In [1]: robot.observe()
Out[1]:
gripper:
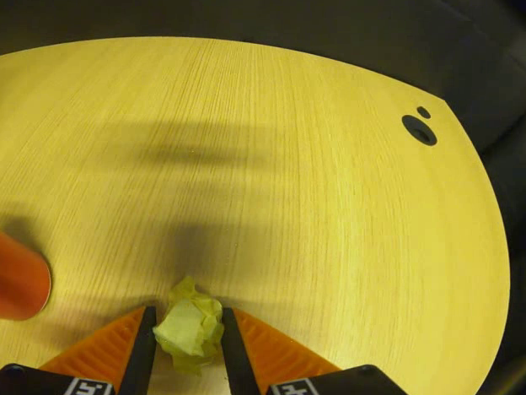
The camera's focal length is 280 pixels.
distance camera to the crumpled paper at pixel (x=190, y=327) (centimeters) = 11
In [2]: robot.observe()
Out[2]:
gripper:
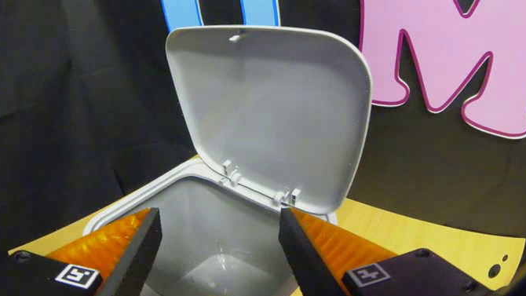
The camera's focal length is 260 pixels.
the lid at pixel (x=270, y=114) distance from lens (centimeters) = 19
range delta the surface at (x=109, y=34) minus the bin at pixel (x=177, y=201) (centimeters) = 11
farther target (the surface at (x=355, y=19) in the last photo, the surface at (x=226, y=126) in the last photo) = surface at (x=355, y=19) in the last photo
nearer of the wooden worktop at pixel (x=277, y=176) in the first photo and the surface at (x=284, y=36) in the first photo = wooden worktop at pixel (x=277, y=176) in the first photo
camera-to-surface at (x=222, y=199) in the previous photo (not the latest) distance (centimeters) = 19
